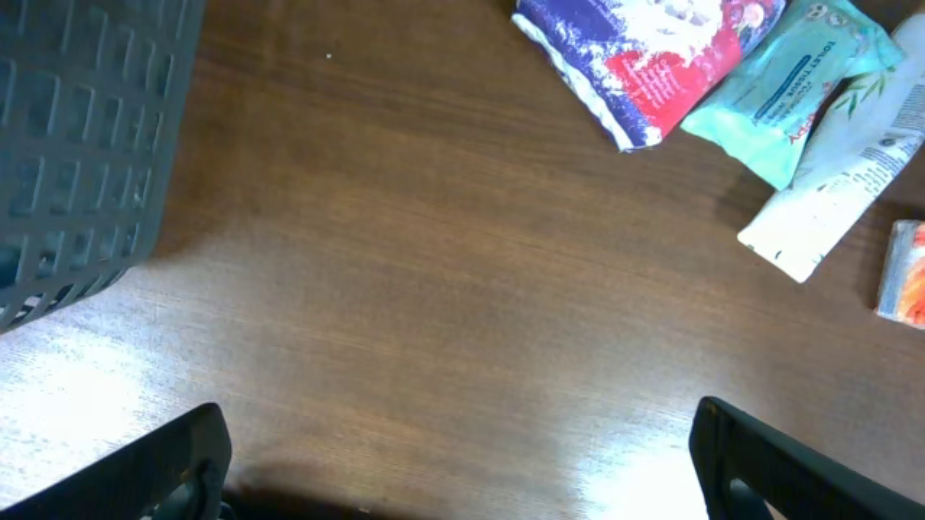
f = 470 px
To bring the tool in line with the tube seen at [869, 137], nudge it right.
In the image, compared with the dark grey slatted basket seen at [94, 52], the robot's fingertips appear lower.
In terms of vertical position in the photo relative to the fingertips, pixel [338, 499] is further down.
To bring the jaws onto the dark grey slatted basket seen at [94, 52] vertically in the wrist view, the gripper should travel 0.064 metres up.
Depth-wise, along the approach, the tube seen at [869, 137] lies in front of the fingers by 0.252 metres.
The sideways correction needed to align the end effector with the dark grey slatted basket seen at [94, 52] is 0.181 metres to the left.
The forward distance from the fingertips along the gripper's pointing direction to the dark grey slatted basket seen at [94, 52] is 0.179 metres.
